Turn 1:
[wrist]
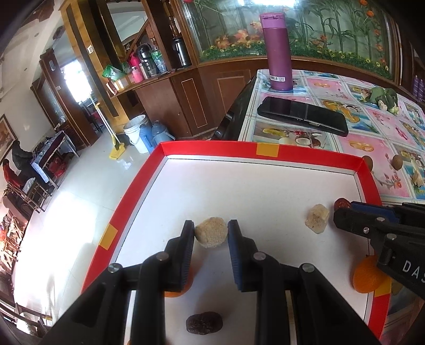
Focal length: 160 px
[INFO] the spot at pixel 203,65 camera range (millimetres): 1067
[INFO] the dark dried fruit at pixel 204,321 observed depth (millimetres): 82
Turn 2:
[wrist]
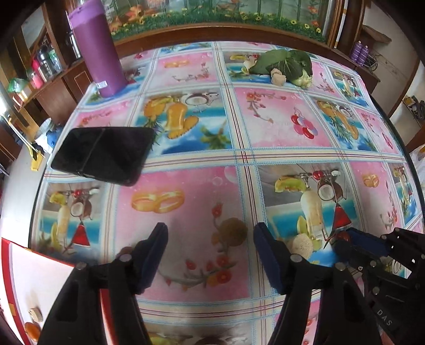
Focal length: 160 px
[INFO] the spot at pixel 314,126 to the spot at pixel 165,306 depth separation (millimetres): 85
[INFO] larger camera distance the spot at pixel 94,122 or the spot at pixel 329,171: spot at pixel 94,122
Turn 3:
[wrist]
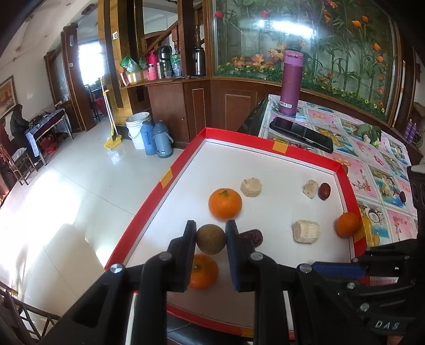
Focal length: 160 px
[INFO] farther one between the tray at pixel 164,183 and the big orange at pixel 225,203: tray
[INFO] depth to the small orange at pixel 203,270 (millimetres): 114
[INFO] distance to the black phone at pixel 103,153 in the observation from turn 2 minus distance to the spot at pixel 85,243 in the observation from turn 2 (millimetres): 35
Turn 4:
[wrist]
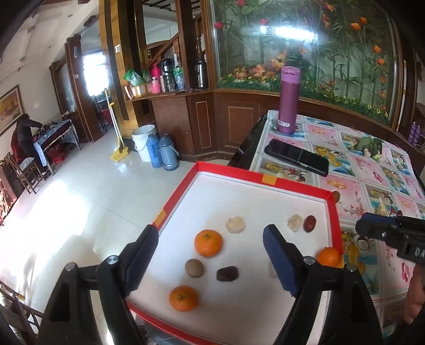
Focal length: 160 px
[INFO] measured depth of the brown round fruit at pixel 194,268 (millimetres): 167
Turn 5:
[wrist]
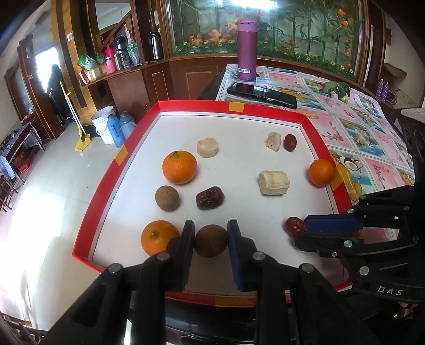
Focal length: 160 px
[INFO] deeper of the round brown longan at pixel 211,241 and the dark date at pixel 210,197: dark date
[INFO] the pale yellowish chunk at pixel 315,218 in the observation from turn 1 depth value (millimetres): 114
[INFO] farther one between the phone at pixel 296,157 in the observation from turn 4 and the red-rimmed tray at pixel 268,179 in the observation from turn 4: phone
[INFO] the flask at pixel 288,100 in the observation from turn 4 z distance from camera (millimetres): 412
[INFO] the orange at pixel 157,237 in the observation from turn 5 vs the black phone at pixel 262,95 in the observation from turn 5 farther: black phone
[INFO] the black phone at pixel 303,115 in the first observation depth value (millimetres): 231
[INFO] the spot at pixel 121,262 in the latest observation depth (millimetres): 120
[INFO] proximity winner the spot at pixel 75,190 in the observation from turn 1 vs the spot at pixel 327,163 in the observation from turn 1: spot at pixel 327,163 in the observation from turn 1
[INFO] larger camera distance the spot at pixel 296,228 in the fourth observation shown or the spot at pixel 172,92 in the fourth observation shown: spot at pixel 172,92 in the fourth observation shown
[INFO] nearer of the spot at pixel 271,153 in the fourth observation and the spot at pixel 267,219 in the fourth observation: spot at pixel 267,219 in the fourth observation
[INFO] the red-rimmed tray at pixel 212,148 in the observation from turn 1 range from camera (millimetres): 189
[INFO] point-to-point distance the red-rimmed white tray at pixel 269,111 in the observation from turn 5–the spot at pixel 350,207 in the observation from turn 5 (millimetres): 194
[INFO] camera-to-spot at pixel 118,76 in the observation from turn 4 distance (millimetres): 1439
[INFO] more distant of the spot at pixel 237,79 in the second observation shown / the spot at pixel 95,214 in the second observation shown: spot at pixel 237,79 in the second observation shown
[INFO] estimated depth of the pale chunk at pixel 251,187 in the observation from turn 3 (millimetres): 196
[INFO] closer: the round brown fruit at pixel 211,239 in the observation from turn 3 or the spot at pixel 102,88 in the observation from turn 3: round brown fruit at pixel 211,239 in the observation from turn 3
